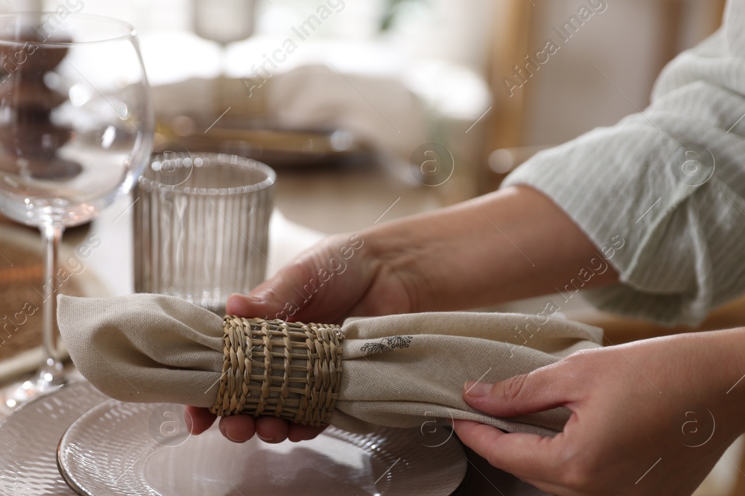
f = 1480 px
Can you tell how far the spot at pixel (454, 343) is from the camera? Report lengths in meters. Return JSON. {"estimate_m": 0.689}
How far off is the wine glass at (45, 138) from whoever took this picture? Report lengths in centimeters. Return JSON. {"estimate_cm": 80.3}
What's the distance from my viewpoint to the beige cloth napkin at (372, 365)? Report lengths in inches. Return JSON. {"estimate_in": 27.0}
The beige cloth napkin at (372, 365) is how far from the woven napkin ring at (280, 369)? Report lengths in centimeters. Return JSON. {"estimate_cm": 4.4}
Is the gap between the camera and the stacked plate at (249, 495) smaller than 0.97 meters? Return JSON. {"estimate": true}
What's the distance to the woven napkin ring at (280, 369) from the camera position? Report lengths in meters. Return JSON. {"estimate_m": 0.672}
